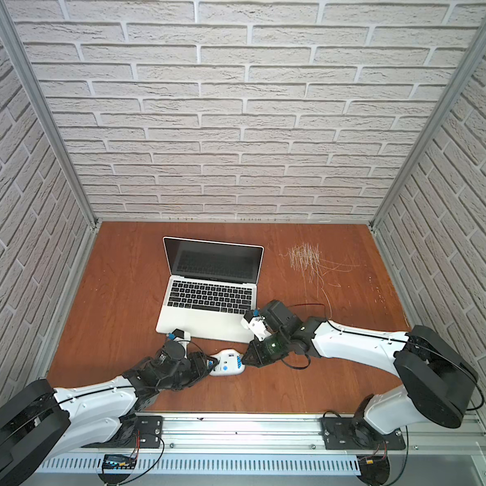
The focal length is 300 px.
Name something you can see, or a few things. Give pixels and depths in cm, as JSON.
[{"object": "right round black connector", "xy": [375, 470], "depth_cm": 71.2}, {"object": "left electronics board with wires", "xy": [110, 461], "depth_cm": 73.7}]
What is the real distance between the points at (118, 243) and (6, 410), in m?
0.767
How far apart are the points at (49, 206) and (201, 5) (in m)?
0.718
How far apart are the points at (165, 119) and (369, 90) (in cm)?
61.4
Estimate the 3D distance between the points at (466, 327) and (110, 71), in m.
1.207
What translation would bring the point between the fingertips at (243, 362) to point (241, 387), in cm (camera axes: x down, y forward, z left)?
6.9, -0.9, 0.5
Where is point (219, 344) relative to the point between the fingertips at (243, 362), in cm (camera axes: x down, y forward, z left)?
-2.7, 6.8, 6.7
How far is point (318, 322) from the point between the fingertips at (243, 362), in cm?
28.6
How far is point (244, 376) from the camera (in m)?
0.845
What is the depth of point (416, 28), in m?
0.751
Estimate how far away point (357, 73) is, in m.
0.834
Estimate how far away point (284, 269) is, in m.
1.092
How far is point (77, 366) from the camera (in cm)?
86.4
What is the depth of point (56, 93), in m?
0.875
